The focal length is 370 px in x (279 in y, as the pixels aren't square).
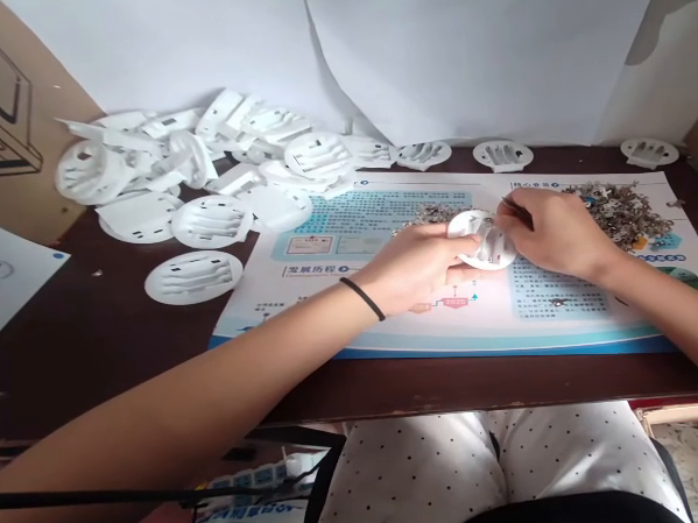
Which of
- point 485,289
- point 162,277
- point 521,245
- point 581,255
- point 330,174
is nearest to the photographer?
point 581,255

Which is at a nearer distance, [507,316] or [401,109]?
[507,316]

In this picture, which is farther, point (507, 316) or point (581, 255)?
point (507, 316)

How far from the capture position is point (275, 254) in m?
0.38

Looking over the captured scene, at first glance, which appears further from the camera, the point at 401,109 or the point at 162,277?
the point at 401,109

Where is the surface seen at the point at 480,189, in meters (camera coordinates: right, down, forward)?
(0.139, -0.105, 0.396)

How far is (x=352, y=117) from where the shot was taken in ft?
1.50

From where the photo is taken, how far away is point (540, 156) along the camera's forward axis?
423 millimetres

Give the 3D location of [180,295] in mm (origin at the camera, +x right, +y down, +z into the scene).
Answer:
(-122, 38, 352)

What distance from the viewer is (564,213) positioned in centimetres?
24.2

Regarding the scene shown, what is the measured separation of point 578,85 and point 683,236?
239 mm

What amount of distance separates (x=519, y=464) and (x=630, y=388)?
0.24 meters

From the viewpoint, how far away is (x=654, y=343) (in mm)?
214

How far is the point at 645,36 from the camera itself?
31.4cm

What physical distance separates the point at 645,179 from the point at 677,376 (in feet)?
0.95

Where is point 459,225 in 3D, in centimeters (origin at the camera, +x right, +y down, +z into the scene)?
(8.8, -4.0, 30.2)

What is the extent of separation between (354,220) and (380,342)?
0.583ft

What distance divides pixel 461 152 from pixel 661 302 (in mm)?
340

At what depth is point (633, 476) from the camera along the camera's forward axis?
278 millimetres

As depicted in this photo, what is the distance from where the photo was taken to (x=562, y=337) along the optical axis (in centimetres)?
23.8

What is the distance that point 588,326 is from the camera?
0.793ft

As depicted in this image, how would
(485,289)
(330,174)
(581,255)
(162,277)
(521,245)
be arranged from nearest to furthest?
1. (581,255)
2. (521,245)
3. (485,289)
4. (162,277)
5. (330,174)

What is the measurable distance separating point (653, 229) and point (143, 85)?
2.662ft
